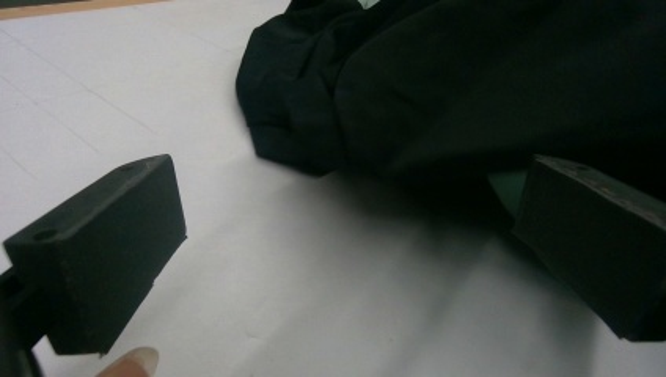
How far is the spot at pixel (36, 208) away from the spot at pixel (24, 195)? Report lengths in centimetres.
Roughly 1.2 cm.
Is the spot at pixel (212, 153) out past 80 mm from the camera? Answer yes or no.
Yes.
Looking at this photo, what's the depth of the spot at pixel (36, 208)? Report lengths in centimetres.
It's 14.9 cm away.
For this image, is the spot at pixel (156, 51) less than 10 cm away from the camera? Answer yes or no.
No.
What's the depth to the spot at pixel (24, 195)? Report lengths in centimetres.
Around 15.4 cm.
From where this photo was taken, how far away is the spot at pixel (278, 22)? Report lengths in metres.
Approximately 0.263 m.
